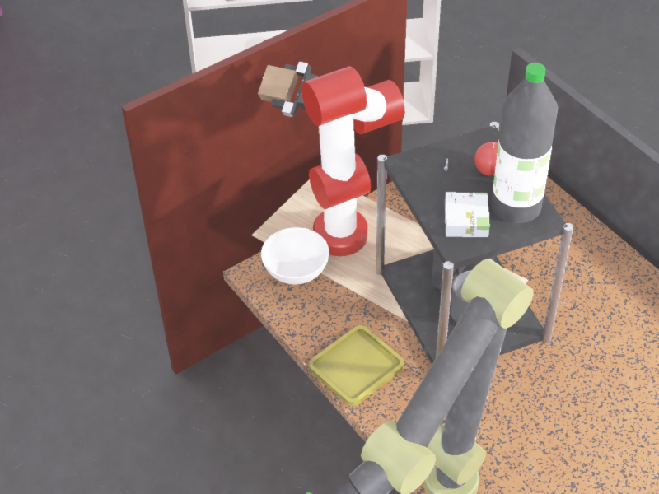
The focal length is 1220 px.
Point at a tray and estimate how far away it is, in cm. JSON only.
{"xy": [356, 365], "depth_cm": 231.4}
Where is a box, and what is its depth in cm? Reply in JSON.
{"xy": [466, 215], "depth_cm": 209.1}
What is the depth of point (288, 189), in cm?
299.0
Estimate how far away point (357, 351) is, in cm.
233.6
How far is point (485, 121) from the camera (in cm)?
381.9
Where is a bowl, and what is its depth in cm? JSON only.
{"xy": [295, 255], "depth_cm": 249.6}
